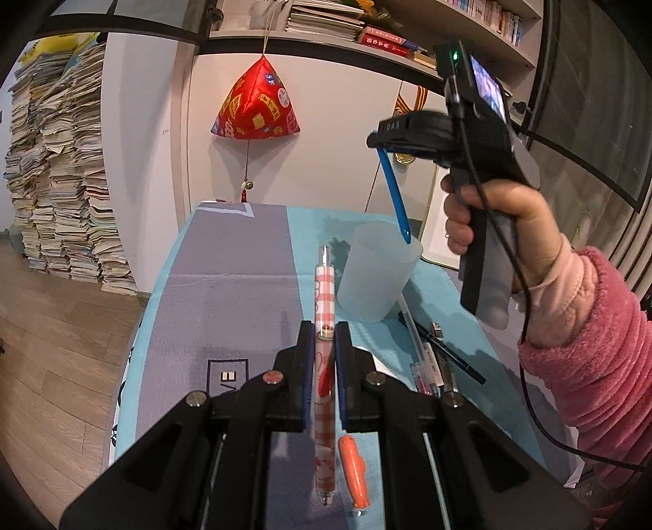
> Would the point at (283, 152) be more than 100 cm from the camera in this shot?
no
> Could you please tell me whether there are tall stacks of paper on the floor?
Yes, there are tall stacks of paper on the floor at the left.
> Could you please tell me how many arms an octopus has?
An octopus has eight arms.
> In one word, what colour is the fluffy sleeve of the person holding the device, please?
Pink.
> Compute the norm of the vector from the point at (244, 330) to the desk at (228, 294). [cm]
5.5 cm
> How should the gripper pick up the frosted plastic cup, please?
Gently, without squeezing its sides.
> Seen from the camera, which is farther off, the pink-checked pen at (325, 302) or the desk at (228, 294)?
the desk
